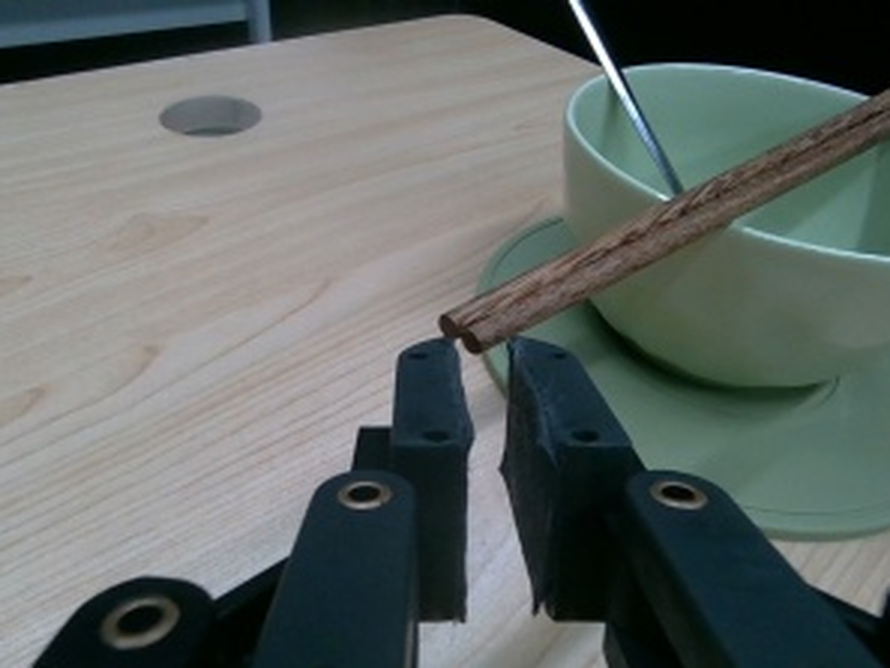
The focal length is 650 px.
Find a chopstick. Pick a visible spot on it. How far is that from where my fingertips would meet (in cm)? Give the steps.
Where the fingertips would meet: at (472, 403), depth ≈ 11.4 cm
Chopstick: at (555, 286), depth ≈ 10.7 cm
Forward = object depth - fingertip depth = 10.7 - 11.4 = -0.7 cm
Right of the fingertips ≈ 1.3 cm
Down from the fingertips ≈ -2.0 cm
Straight-line distance = √(forward² + right² + down²) = √((-0.7)² + 1.3² + (-2.0)²) = 2.5 cm
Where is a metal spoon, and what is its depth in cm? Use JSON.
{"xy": [612, 70], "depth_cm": 20.9}
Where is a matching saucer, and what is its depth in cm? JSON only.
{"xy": [837, 456], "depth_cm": 18.4}
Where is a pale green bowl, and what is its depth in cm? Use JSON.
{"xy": [837, 271], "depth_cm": 14.0}
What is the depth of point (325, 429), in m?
0.18
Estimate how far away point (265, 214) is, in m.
0.27
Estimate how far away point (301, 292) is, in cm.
22.9
